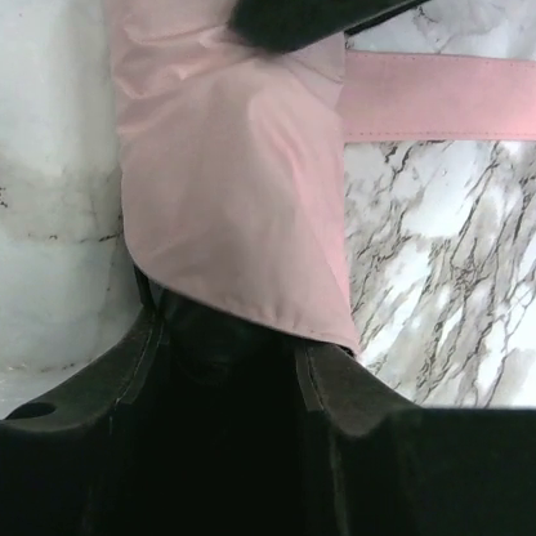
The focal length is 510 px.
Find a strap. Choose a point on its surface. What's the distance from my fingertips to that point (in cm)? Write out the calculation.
Where the fingertips would meet: at (234, 313), depth ≈ 14.9 cm
Strap: at (398, 95), depth ≈ 17.6 cm
Ahead = object depth − fingertip depth = 17.6 − 14.9 = 2.7 cm
Right of the fingertips ≈ 5.6 cm
Down from the fingertips ≈ -7.2 cm
Distance = √(ahead² + right² + down²) = √(2.7² + 5.6² + (-7.2)²) = 9.5 cm
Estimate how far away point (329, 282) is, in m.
0.11
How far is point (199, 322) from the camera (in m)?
0.11
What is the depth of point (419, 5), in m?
0.17
